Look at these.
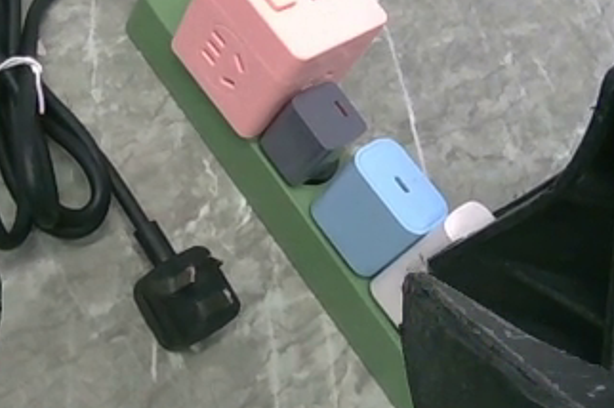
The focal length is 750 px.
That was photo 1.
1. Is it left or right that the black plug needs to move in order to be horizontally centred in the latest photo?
right
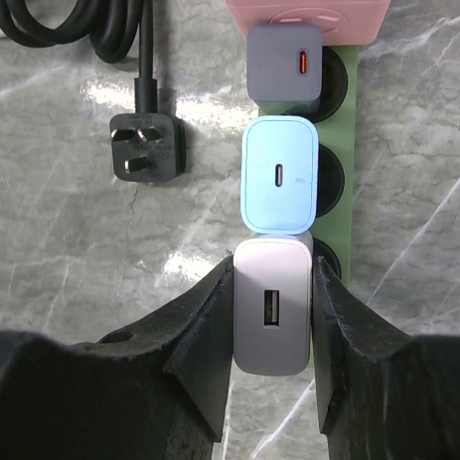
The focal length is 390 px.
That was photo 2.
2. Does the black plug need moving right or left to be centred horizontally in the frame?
right
